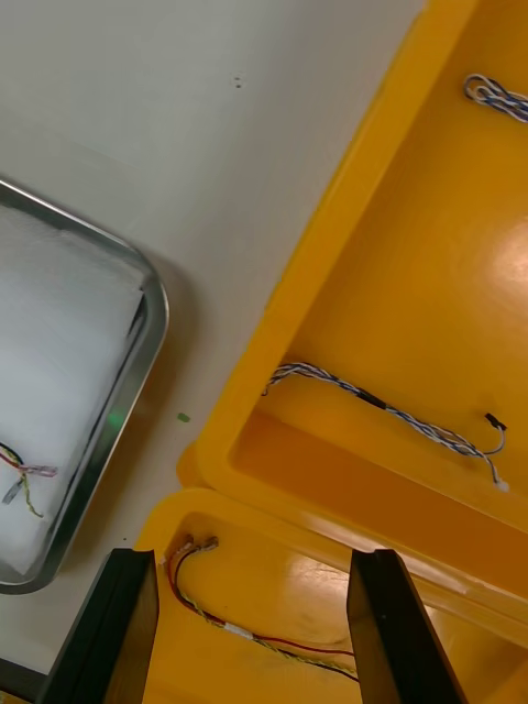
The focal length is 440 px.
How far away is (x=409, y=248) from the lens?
237mm

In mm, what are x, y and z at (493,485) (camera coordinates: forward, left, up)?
(284, -158, -89)

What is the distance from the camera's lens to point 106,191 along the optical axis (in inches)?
9.28

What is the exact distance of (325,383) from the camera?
0.867 feet

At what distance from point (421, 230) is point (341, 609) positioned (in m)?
0.28

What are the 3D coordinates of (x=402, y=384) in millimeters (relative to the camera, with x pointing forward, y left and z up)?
(263, -89, -20)

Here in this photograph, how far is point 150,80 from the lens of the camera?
0.714 feet

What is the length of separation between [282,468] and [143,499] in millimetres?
122

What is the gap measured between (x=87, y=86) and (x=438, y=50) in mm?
167

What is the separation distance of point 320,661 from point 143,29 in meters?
0.44

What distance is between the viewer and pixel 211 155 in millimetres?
229

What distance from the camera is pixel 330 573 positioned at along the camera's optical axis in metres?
0.31

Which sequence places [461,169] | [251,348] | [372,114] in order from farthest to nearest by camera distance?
[461,169]
[251,348]
[372,114]

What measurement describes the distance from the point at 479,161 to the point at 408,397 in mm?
136

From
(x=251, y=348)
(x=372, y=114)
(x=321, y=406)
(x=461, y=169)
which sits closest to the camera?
(x=372, y=114)

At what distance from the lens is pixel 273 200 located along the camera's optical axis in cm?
23.5

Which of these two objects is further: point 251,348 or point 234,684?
point 234,684

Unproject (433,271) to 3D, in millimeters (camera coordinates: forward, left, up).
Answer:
(241, -100, 45)

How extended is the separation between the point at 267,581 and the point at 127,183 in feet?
0.93

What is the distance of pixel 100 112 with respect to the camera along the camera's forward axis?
223mm

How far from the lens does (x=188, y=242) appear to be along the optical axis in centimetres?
24.4

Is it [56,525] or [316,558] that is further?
[56,525]

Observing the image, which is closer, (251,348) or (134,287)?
(251,348)
